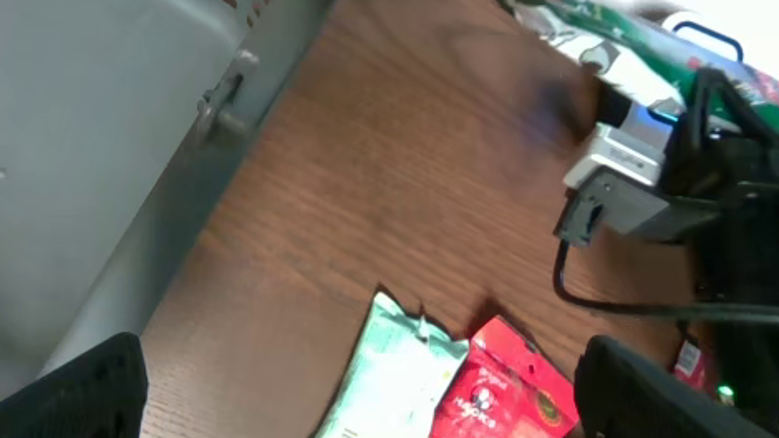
Prompt: Along the approach vector, what's the offset from the TCP to the mint-green packet @ (675, 57)? Give it in centimeters.
Response: 26.5 centimetres.

Prompt: Looking at the image, how far left or right of the fingertips is the mint-green packet @ (675, 57)? Give it in centimeters.
Response: Right: 20.1 centimetres.

